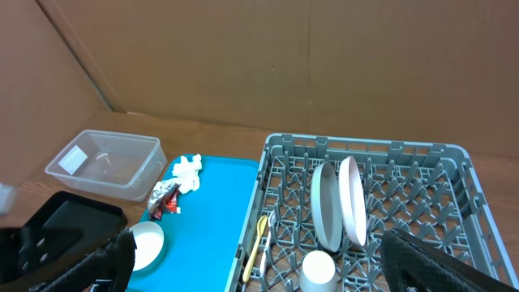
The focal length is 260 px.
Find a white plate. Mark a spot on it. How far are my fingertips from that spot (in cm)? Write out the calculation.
Where the fingertips would meet: pixel (256, 241), depth: about 9.5 cm
White plate: pixel (321, 203), depth: about 50.0 cm
Ahead = object depth - fingertip depth = 50.0 - 9.5 = 40.5 cm
Right of the fingertips: about 12.3 cm
Down from the fingertips: about 7.7 cm
Total distance = sqrt(ahead^2 + right^2 + down^2) = sqrt(40.5^2 + 12.3^2 + 7.7^2) = 43.0 cm
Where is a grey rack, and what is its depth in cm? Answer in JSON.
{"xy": [424, 195], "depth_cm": 64.5}
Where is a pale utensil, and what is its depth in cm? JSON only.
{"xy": [262, 222], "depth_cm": 63.5}
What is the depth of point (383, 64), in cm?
62.7
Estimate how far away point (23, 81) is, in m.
0.865
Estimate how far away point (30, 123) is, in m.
0.895
